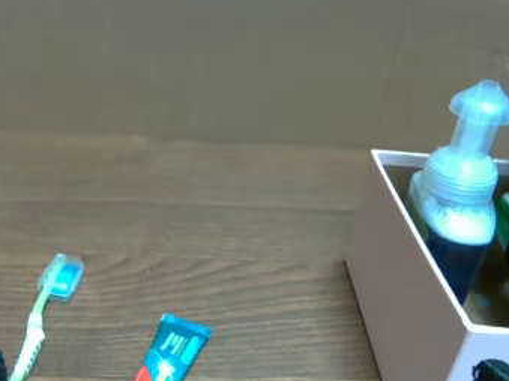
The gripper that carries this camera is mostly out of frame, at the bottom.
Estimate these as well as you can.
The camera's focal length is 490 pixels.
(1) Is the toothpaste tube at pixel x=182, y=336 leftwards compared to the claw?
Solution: yes
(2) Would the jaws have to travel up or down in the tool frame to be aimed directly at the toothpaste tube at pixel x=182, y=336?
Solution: down
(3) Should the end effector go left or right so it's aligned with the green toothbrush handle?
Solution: left
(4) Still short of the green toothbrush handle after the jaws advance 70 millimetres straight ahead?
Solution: yes
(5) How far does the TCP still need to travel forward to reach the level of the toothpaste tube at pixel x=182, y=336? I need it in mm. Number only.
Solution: 175
